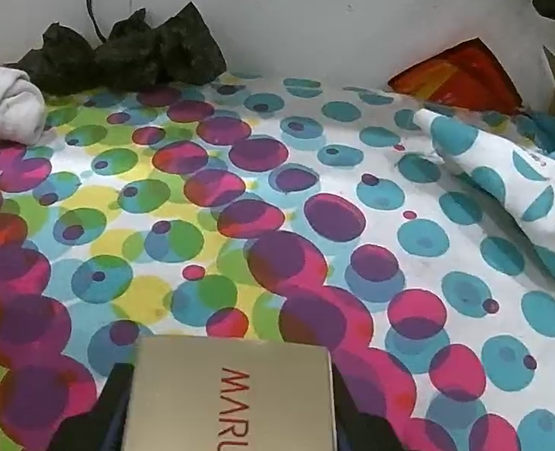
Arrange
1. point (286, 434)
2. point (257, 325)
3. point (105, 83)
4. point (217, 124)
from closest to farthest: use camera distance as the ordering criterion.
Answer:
1. point (286, 434)
2. point (257, 325)
3. point (217, 124)
4. point (105, 83)

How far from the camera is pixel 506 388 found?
0.483ft

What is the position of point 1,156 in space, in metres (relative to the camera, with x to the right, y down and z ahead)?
(-0.154, -0.041, 0.227)

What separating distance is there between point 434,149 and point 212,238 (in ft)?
0.457

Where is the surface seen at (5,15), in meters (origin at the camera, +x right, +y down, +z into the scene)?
(-0.204, -0.167, 0.290)

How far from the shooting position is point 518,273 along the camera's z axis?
0.622 feet

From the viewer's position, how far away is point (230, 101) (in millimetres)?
279

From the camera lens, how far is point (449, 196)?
22.5 cm

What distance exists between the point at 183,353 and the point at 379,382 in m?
0.081

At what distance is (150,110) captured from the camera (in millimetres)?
266

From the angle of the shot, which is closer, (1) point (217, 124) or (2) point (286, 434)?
(2) point (286, 434)

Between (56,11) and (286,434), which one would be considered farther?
(56,11)

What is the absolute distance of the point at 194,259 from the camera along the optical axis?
182mm

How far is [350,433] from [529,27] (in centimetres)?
29.6

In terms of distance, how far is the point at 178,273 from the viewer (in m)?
0.176

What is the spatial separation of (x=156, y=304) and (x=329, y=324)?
63mm

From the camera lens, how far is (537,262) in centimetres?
19.6

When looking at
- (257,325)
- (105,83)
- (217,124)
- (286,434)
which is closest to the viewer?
(286,434)

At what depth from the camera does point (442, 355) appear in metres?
0.157

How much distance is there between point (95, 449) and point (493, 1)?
1.039 feet

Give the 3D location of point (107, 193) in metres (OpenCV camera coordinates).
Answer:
(-0.079, -0.015, 0.208)

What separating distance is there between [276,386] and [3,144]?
0.230 m

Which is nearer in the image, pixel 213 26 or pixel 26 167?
pixel 26 167
